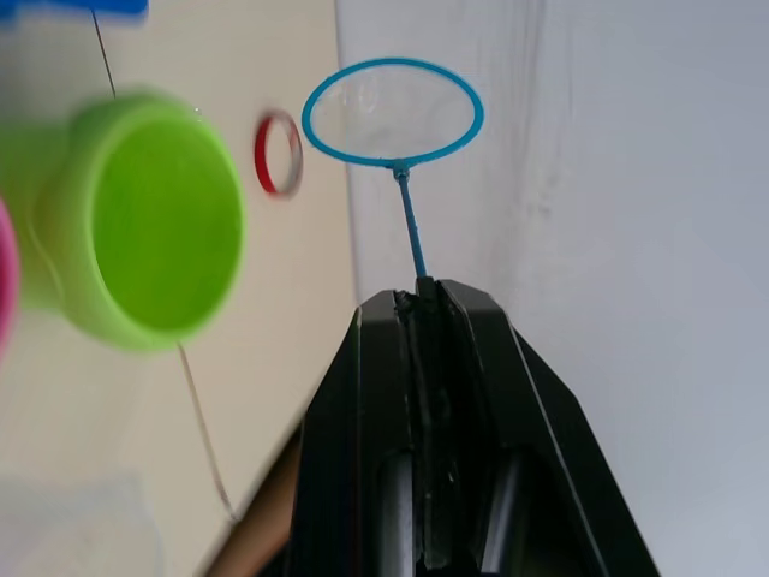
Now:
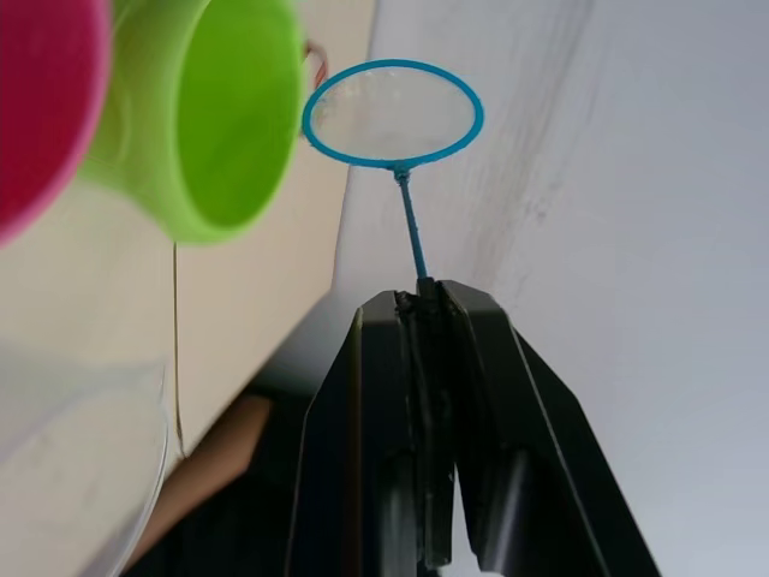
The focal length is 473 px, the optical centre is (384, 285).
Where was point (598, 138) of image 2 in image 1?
[625, 100]
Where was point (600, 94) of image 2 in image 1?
[616, 52]
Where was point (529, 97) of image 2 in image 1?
[539, 76]
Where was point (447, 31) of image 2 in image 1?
[439, 30]
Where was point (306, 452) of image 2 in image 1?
on the gripper
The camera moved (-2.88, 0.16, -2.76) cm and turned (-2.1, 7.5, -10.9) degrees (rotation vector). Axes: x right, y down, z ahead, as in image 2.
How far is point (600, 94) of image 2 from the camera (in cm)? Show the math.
In image 1: (616, 52)
Lens distortion: small
Without the rotation = (616, 52) rotated by (2.1, -7.5, 10.9) degrees = (586, 85)
Shift in x = 586 − 600 = -14 px
Pixels from centre = 586 − 384 = 202 px
Depth = (focal length × move right − pixels from centre × move ahead) / shift = (473 × (-2.88) − 202 × (-2.76)) / (-14) = (-1362.24 − (-557.52)) / (-14) = -804.72 / (-14) = 57.5 cm
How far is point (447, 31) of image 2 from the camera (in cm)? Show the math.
In image 1: (439, 30)
Lens distortion: small
Without the rotation = (439, 30) rotated by (2.1, -7.5, 10.9) degrees = (427, 20)
Shift in x = 427 − 447 = -20 px
Pixels from centre = 427 − 384 = 43 px
Depth = (focal length × move right − pixels from centre × move ahead) / shift = (473 × (-2.88) − 43 × (-2.76)) / (-20) = (-1362.24 − (-118.68)) / (-20) = -1243.56 / (-20) = 62.2 cm
